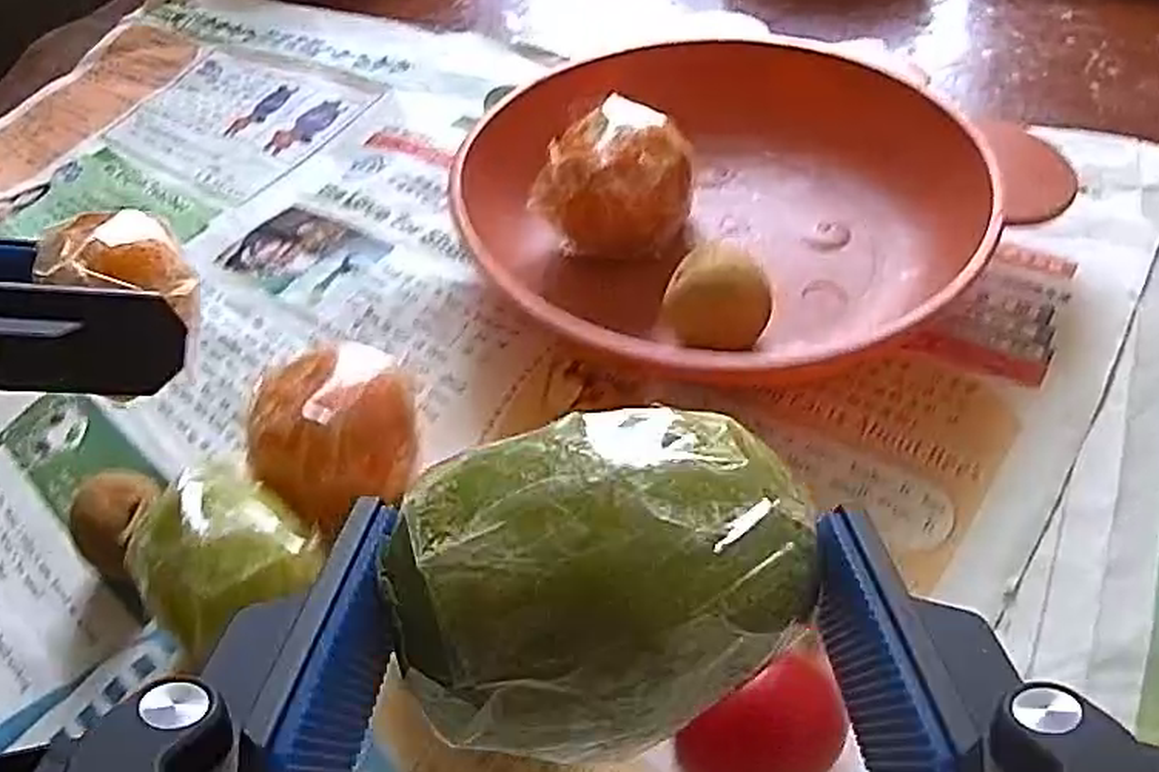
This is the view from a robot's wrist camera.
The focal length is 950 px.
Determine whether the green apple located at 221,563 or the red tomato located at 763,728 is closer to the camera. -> red tomato
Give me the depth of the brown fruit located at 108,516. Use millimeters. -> 196
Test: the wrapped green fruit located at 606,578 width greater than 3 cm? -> yes
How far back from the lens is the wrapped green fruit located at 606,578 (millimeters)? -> 96
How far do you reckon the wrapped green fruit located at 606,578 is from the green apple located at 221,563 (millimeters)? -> 100
